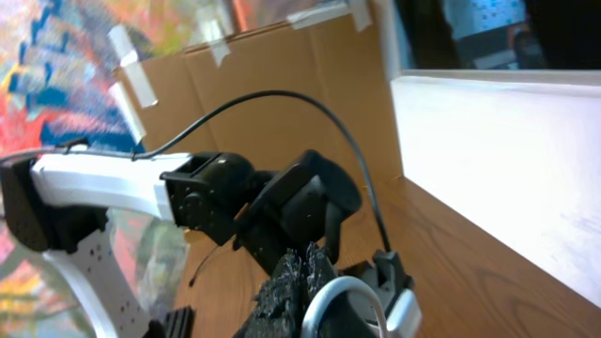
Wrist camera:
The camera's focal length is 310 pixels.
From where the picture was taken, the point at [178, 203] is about 276mm away.
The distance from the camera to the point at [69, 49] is 848mm.
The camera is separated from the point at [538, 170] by 544mm.
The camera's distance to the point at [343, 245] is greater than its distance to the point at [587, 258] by 335mm.
